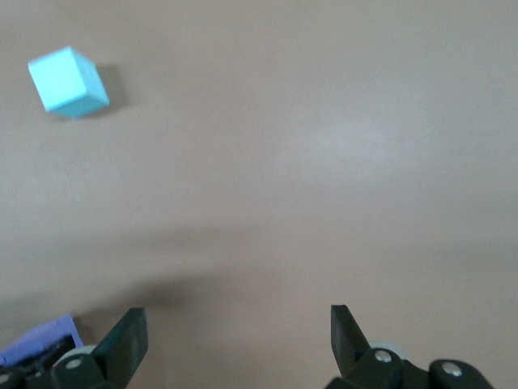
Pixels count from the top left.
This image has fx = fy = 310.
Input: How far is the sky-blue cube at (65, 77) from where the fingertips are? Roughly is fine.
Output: 15 in
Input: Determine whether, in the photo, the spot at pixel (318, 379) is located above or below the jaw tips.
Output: below
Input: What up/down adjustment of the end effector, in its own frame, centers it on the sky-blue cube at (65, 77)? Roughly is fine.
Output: up by 7 in
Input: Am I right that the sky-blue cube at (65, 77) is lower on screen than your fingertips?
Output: no
